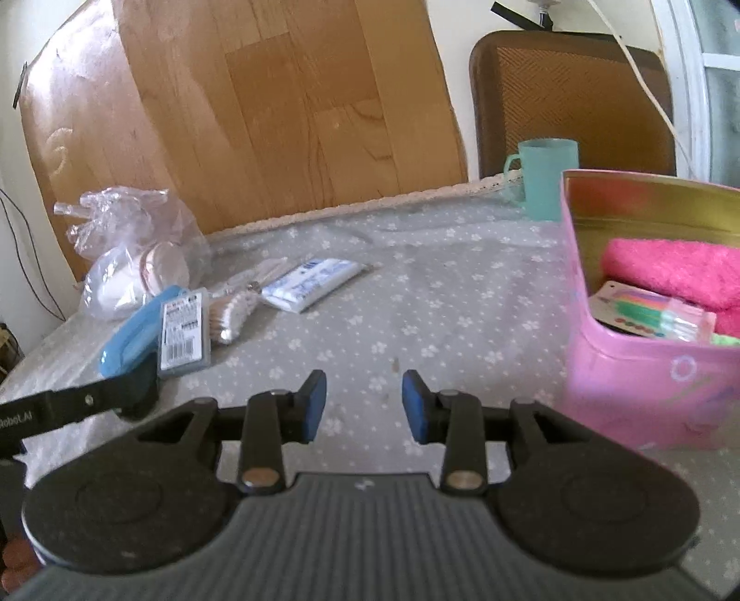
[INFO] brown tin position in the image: can't see any brown tin
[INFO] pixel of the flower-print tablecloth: (416,296)
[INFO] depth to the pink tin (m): 0.098
